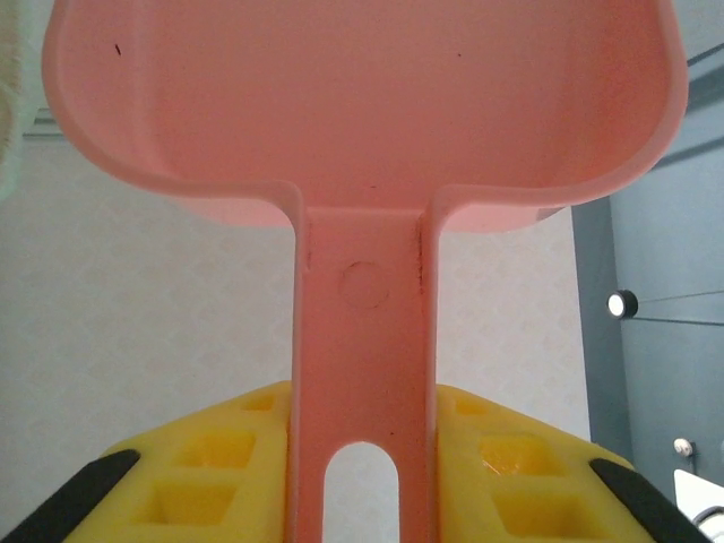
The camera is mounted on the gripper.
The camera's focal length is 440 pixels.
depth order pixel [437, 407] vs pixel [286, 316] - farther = Pixel [286, 316]
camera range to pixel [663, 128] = 8.9 cm
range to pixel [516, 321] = 74.9 cm
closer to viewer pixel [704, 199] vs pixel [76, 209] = Pixel [76, 209]
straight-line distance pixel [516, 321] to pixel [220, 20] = 71.4 cm
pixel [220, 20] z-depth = 12.1 cm
